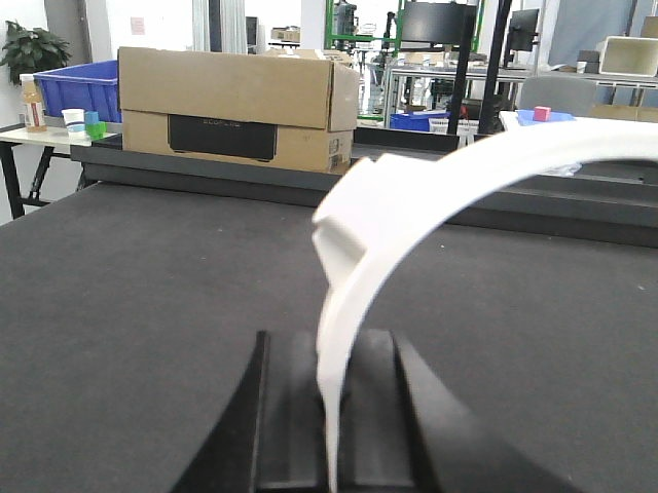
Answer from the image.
If I'm looking through this camera, how far away is the spot at pixel 546,136? A rough figure will do. Write numbers in words.
Answer: Nine centimetres
If I'm looking through this camera, how far away is the spot at pixel 350,83? A rough figure will do. Write numbers in words.
Answer: One hundred seven centimetres
If I'm looking through this camera, how far away is the spot at pixel 465,425? A rough figure will do. Write numbers in words.
Answer: Eight centimetres
If I'm looking through this camera, how far away is the spot at pixel 239,470? A rough figure will do. Write numbers in words.
Answer: Seven centimetres
If I'm looking through this camera, how far away is the spot at pixel 200,161? A rough figure will do. Write numbers in words.
Answer: One hundred five centimetres
